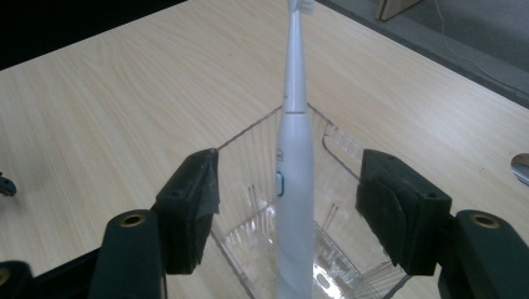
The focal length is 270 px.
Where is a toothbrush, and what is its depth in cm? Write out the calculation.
Location: (295, 153)
Edges: (277, 149), (312, 149)
Apparent size = 312 - 277 = 35 px
Physical size ≈ 2.1 cm
Depth = focal length * physical size / apparent size = 270 * 2.1 / 35 = 16.2 cm
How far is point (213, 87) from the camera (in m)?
0.348
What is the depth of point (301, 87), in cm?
15.7
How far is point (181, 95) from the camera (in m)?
0.343
